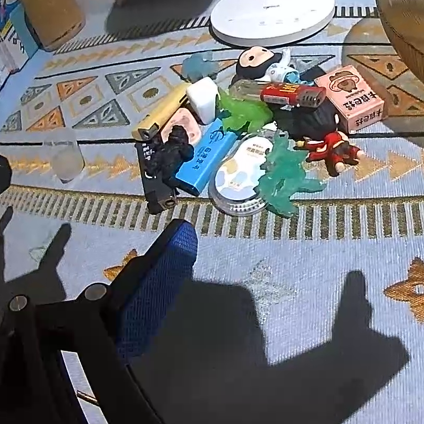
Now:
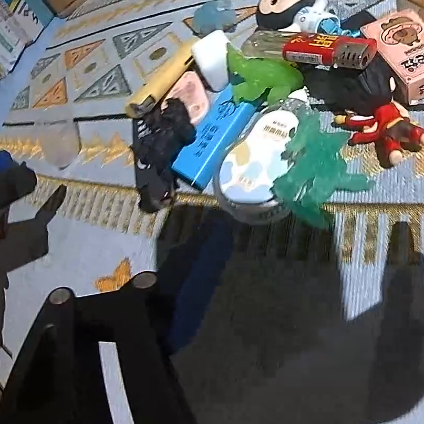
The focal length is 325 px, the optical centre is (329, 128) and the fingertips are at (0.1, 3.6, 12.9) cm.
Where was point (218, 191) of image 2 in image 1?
[214, 192]
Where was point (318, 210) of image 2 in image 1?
[288, 201]
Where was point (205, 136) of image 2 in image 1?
[201, 155]
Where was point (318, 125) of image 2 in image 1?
[286, 146]
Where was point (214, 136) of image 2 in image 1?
[208, 155]
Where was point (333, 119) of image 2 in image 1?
[295, 143]
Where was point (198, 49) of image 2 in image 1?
[191, 90]
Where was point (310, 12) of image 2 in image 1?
[278, 67]
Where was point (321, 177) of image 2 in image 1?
[289, 179]
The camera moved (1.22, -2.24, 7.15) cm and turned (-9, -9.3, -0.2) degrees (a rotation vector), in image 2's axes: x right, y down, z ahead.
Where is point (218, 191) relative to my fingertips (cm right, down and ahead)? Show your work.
Match in image 1: (214, 192)
Lens distortion: small
With the camera's turn undone = (214, 192) rotated by (9, 9.3, 0.2) degrees = (272, 138)
Disparity in x = 272 - 218 = 54 px
Pixels from centre = 272 - 329 = -57 px
Depth = (focal length * move right - pixels from centre * move ahead) / disparity = (325 * 1.22 - (-57) * 7.15) / 54 = (396.5 - (-407.55)) / 54 = 804.05 / 54 = 14.9 cm
Right of the camera ≈ -5.3 cm
Down from the camera ≈ 3.0 cm
Offset = (right, down, depth) - fingertips = (-5.3, 3.0, 14.9) - (0.1, 3.6, 12.9) = (-5.4, -0.6, 2.0) cm
Would the fingertips close on that exact spot? no
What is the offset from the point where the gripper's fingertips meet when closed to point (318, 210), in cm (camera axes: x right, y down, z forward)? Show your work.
Match in image 1: (288, 201)
Lens distortion: small
With the camera's turn undone = (288, 201) rotated by (9, 9.3, 0.2) degrees = (341, 148)
Disparity in y = 148 - 210 = -62 px
Pixels from centre = 148 - 128 = 20 px
Depth = (focal length * move down - pixels from centre * move ahead) / disparity = (325 * (-2.24) - 20 * 7.15) / (-62) = (-728 - 143) / (-62) = -871 / (-62) = 14.0 cm
Right of the camera = (x - centre x) * depth / focal length = (318 - 329) * 14.0 / 325 = -0.5 cm
Down from the camera = (y - centre y) * depth / focal length = (210 - 128) * 14.0 / 325 = 3.5 cm
Offset = (right, down, depth) - fingertips = (-0.5, 3.5, 14.0) - (0.1, 3.6, 12.9) = (-0.6, -0.1, 1.1) cm
Would the fingertips close on that exact spot? maybe
